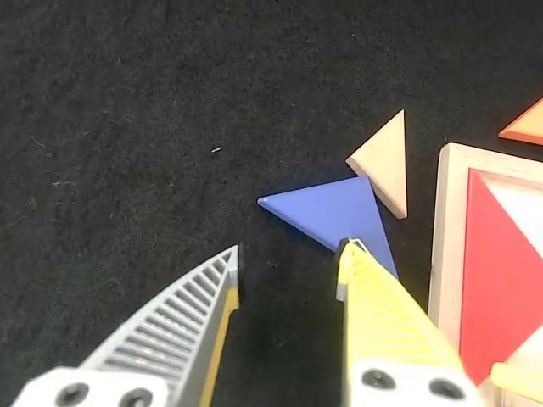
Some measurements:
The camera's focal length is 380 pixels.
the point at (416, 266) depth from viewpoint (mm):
166
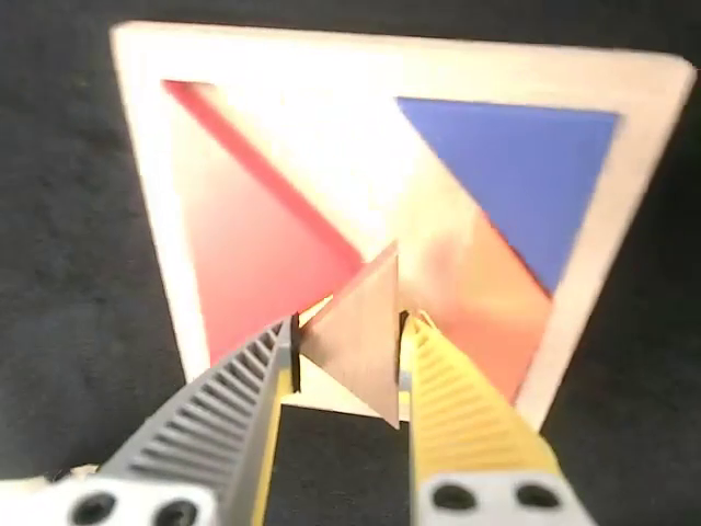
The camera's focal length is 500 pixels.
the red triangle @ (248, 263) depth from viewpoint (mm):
144
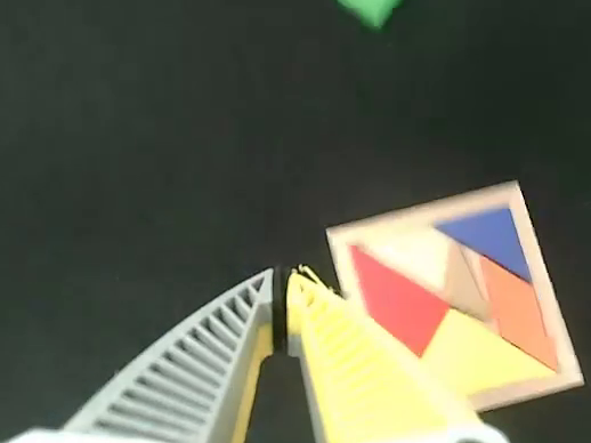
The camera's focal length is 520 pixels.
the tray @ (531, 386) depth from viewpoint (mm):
311
